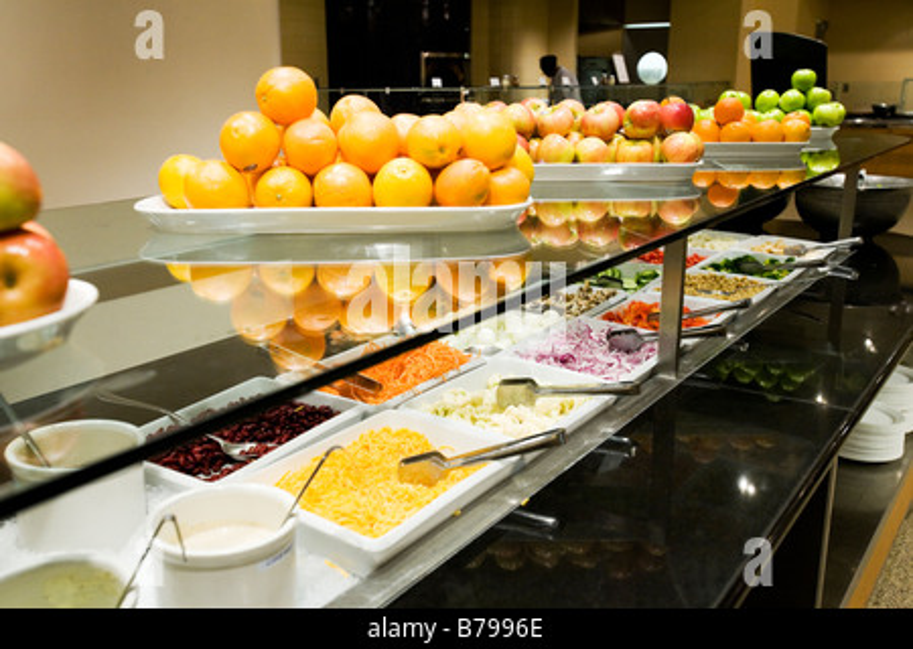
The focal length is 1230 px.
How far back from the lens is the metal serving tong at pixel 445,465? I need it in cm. Approx. 144.9 cm.
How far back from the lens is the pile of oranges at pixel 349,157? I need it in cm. Approx. 132.8 cm.
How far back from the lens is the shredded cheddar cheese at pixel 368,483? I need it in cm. Approx. 143.8 cm.
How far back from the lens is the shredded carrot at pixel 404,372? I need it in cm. Approx. 179.5 cm.
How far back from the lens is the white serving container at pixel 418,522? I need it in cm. Approx. 134.3 cm.
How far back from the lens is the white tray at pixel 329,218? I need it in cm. Approx. 130.0 cm.
